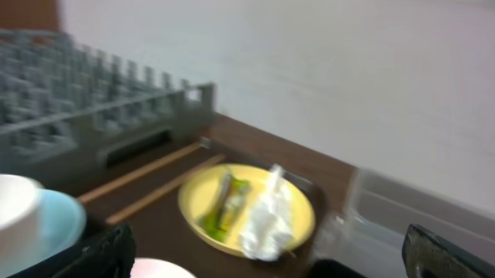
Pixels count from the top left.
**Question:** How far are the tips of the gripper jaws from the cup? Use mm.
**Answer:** 239 millimeters

